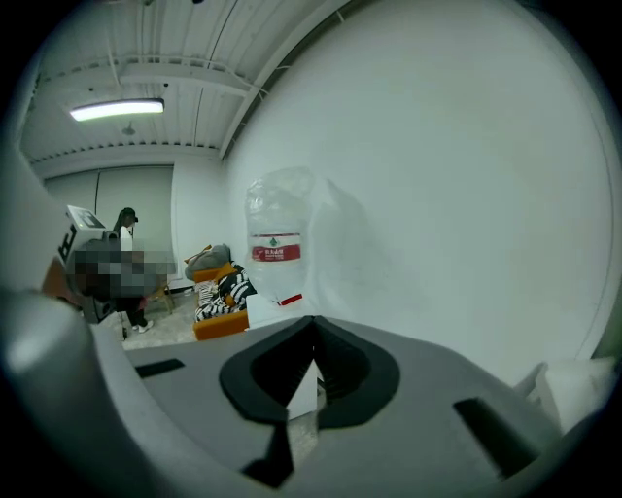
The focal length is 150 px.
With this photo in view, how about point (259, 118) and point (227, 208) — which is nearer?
point (259, 118)

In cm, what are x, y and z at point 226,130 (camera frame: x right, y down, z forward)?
(-152.3, -209.3, 203.8)

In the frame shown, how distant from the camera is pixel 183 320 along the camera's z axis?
1.554 meters

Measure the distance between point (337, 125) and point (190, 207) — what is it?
3.203 metres

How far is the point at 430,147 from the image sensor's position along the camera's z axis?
1.105 ft

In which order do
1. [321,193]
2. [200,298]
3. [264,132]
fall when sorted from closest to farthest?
1. [321,193]
2. [264,132]
3. [200,298]

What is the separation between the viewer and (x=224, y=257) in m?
2.449

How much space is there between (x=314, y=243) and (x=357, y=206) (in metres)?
0.316

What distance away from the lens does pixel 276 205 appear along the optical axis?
1.711 feet

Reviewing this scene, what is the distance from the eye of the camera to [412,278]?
1.446ft

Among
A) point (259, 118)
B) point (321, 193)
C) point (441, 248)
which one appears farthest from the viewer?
point (259, 118)

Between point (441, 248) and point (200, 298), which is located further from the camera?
point (200, 298)

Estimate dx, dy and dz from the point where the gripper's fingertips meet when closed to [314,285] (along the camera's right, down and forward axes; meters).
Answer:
(0.025, 0.172, 0.728)

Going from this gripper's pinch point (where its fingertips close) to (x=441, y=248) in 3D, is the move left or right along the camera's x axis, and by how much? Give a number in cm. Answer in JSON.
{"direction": "right", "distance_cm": 40.5}

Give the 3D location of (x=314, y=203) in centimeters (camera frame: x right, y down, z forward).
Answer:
(1.7, -23.0, 77.4)

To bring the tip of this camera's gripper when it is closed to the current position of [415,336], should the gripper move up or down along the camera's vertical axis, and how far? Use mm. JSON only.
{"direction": "down", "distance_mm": 279}

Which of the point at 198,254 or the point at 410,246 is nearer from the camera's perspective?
the point at 410,246

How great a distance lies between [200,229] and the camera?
8.599 feet

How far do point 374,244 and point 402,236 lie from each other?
0.368 feet

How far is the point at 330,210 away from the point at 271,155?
0.838m

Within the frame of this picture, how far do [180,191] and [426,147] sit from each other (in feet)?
12.074

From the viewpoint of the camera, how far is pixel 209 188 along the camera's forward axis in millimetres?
2662

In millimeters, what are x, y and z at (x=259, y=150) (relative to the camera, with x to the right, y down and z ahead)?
(-516, -970, 1287)

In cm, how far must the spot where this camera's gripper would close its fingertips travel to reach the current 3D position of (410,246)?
47.9

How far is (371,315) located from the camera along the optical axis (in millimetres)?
571

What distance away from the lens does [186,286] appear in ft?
8.044

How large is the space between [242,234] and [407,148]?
1948mm
